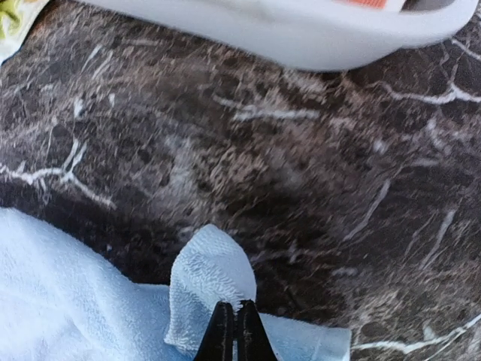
**In gripper-forward terms, how far away is the white basin at pixel (318, 35) from the tips (millimeters)? Number only.**
22

**Measure the gap from the fingertips to the cloth at pixel (71, 308). Measure in millimeters. Number only.**
102

**Tool frame: the white basin at pixel (318, 35)'s up/down offset from the tool axis (millimeters)?**
99 up

**Left of the end effector or right of it, where's the white basin at pixel (318, 35)?**
right

